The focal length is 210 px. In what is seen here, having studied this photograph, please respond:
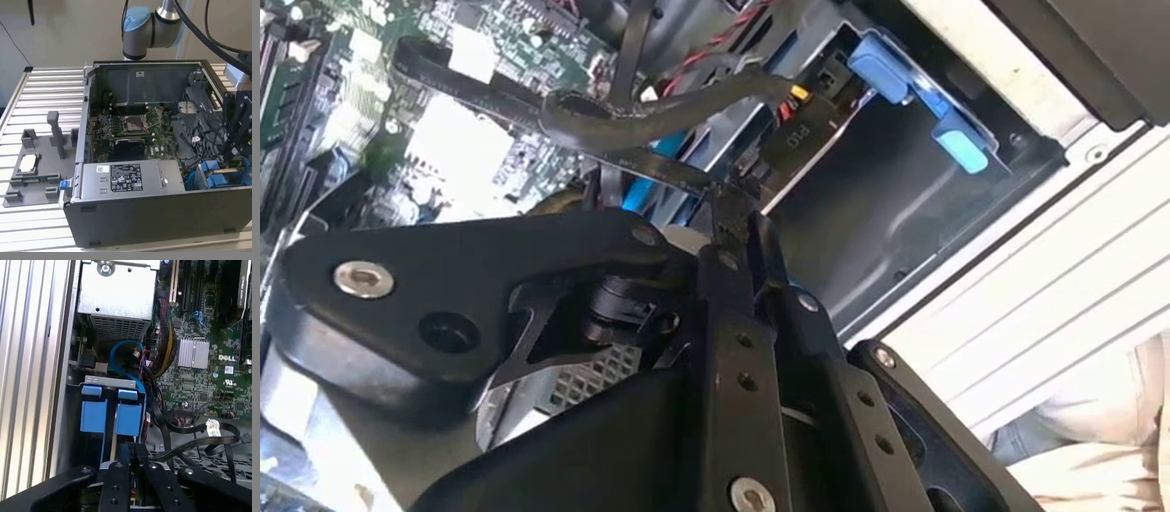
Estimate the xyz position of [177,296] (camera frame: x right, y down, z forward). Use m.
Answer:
(0.078, -0.136, 0.319)

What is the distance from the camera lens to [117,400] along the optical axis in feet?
0.597

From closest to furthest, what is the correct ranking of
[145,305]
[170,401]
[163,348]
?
[145,305], [163,348], [170,401]

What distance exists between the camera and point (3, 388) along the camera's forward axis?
32.6 cm

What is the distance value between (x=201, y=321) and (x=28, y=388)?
29.3 centimetres

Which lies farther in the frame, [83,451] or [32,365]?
[32,365]

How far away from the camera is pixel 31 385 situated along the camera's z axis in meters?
0.330

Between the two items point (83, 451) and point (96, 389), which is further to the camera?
point (83, 451)

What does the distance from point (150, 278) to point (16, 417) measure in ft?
0.940

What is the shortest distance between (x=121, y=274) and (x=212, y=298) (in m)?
0.207

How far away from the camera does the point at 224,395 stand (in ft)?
1.056

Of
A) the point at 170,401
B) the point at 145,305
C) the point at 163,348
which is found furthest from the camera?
the point at 170,401

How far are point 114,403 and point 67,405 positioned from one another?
0.134 ft

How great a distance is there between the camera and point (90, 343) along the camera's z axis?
8.20 inches

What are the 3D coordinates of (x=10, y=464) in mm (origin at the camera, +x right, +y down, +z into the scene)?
(-188, 127, 323)

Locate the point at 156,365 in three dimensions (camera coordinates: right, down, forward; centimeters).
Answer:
(3.6, -2.4, 25.1)

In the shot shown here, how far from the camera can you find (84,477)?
0.100 meters

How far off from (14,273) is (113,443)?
0.331 m

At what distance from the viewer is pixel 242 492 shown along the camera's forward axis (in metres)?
0.089

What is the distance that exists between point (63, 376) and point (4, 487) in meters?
0.274

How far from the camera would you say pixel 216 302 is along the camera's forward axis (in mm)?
324

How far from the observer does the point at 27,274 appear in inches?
13.24

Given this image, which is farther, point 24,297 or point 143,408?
point 24,297
